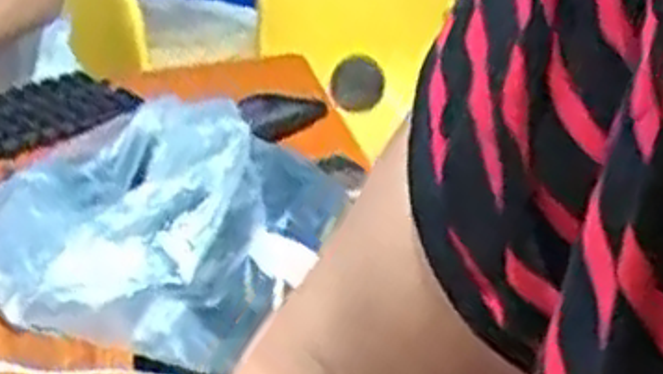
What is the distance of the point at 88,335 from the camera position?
0.647 metres

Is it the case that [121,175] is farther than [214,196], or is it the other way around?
[121,175]

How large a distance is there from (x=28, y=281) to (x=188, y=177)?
10.7 centimetres

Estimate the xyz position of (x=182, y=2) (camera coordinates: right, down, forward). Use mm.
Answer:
(-342, -423, 2608)

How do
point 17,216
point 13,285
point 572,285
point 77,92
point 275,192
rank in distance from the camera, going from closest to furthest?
point 572,285 < point 13,285 < point 17,216 < point 275,192 < point 77,92

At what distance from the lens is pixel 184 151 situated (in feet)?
2.246

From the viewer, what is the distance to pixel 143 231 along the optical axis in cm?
62.4

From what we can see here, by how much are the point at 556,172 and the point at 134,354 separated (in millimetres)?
426

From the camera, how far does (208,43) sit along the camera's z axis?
265.1 cm

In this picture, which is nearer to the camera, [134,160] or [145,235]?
[145,235]

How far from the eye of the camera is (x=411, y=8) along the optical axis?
196.6cm

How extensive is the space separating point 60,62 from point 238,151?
803 millimetres

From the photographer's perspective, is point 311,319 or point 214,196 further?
point 214,196

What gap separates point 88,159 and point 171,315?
239mm

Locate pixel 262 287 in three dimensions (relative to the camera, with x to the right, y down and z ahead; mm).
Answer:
(-42, 62, 696)

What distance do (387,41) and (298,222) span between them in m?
1.217

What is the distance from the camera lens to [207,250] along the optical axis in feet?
2.079

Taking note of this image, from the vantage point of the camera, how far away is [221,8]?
8.861 ft

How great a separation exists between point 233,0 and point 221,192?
2170mm

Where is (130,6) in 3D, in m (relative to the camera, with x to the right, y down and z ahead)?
(-0.300, -0.270, 1.689)

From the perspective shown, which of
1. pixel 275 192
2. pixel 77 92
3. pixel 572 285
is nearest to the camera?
pixel 572 285

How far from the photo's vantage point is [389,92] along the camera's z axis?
74.89 inches

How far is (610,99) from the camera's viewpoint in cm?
24.7
